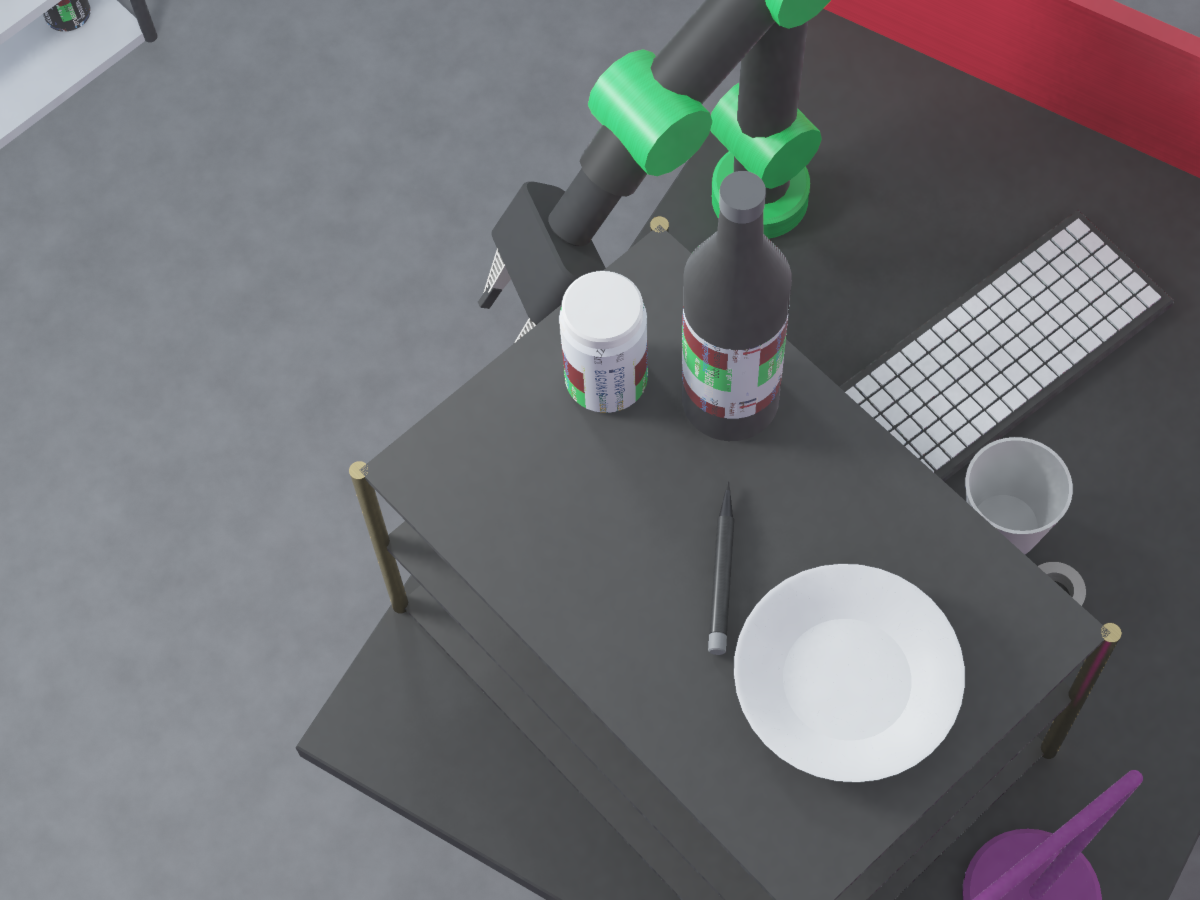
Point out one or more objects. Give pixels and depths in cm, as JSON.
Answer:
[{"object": "jar", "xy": [604, 341], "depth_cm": 156.4}, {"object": "bottle", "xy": [735, 318], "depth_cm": 148.4}]

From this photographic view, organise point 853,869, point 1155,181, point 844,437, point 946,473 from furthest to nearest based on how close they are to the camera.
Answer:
point 1155,181 > point 946,473 > point 844,437 > point 853,869

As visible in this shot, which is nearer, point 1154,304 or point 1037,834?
point 1037,834

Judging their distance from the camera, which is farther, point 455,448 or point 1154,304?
point 1154,304

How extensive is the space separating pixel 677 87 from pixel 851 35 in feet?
1.533

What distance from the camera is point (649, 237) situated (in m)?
1.737

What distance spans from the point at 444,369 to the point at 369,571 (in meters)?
0.291

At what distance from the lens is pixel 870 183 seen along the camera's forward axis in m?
2.091

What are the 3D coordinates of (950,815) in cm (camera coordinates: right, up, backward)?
(27.3, -28.4, -166.9)

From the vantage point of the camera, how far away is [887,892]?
5.861 ft

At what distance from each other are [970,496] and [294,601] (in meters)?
1.051

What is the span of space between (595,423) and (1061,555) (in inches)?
19.70

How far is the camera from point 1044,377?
6.485ft

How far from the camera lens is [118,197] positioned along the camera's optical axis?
2.882 metres

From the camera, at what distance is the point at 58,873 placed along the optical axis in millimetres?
2489

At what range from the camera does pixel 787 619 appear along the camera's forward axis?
1.581 metres

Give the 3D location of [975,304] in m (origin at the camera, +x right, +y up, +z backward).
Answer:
(0.352, 0.136, -2.011)

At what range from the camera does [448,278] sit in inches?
110.78
